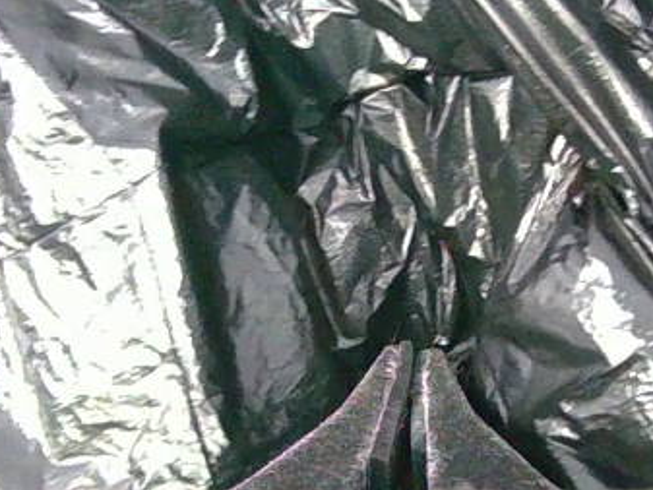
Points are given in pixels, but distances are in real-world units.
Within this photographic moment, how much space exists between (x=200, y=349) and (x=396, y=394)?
0.109 ft

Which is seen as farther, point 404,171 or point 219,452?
point 404,171

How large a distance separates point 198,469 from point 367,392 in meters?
0.031

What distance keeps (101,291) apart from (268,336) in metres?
0.029

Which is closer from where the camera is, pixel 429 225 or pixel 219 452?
pixel 219 452

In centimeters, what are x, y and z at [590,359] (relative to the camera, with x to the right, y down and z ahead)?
(3.4, 1.5, 9.4)

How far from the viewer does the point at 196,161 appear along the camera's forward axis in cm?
13.5

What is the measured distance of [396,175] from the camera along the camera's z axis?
0.157 meters

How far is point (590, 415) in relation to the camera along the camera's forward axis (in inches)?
3.71

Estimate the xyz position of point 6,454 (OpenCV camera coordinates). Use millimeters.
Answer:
(-53, 35, 134)

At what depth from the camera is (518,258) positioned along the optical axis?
110 millimetres

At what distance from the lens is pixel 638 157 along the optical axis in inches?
3.80

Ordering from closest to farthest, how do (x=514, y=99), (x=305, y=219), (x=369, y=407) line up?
(x=369, y=407)
(x=514, y=99)
(x=305, y=219)

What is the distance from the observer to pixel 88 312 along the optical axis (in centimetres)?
13.1

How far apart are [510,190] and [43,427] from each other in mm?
89

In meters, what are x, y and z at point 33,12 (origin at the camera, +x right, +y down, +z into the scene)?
(-0.045, -0.037, 0.128)

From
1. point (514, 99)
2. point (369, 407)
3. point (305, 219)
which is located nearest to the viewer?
point (369, 407)

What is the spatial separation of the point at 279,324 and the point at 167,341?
0.022 meters

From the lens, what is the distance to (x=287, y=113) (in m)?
0.156

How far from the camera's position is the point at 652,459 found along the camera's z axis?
0.089 m

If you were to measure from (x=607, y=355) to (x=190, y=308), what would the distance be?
67 mm

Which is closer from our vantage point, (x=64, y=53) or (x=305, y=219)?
(x=64, y=53)

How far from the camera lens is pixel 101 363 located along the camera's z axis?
130 mm
